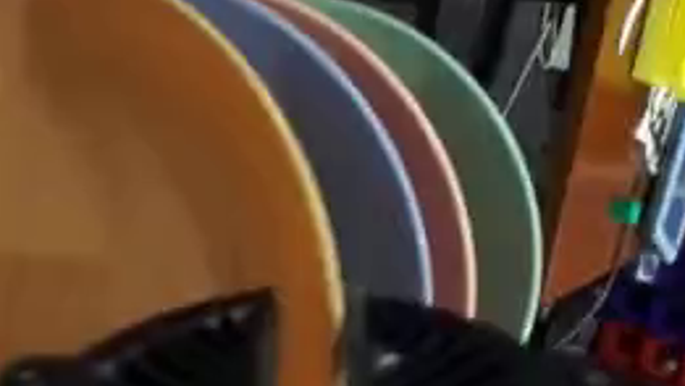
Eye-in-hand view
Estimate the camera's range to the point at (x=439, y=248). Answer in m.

Maybe 0.26 m.

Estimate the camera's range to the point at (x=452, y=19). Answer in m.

Maybe 2.88 m.

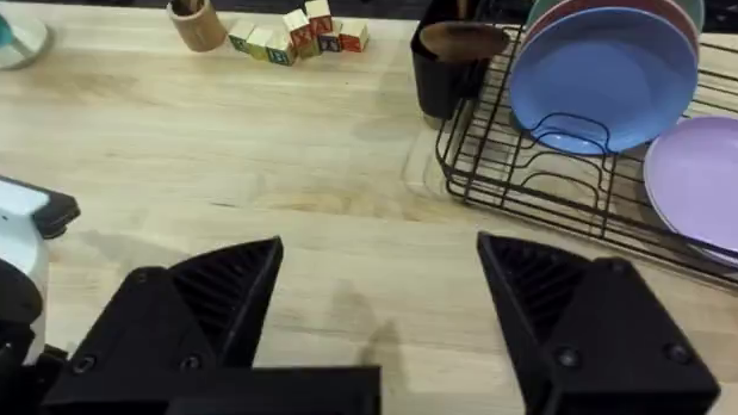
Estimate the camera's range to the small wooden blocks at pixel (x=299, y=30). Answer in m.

Maybe 0.57 m.

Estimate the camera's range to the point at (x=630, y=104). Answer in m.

Maybe 0.47 m.

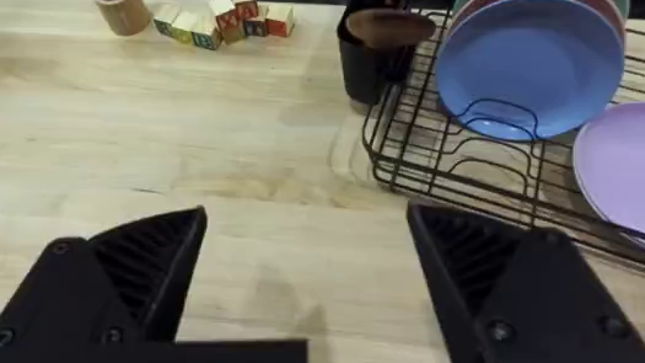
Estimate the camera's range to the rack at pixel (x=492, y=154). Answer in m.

Maybe 0.54 m.

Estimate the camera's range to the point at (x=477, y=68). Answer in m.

Maybe 0.51 m.

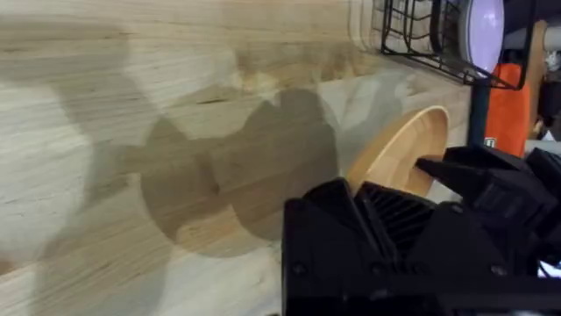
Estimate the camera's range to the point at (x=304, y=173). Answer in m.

Maybe 0.40 m.

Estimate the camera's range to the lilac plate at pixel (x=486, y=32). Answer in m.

Maybe 0.62 m.

